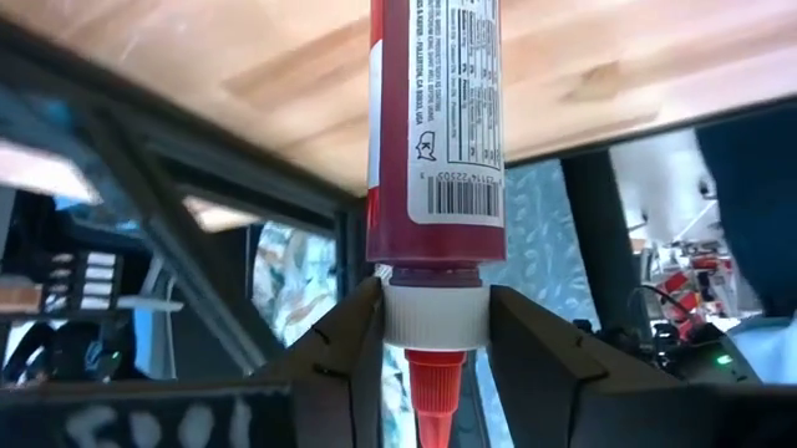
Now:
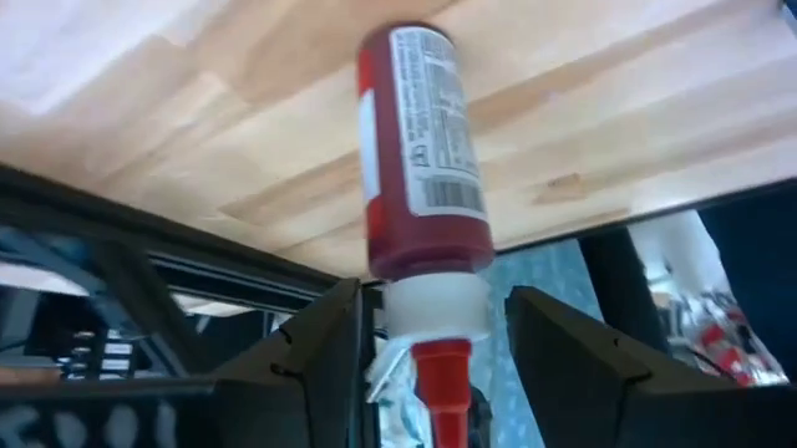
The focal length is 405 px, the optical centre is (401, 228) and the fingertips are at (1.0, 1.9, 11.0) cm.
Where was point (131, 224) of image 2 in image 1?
[122, 94]
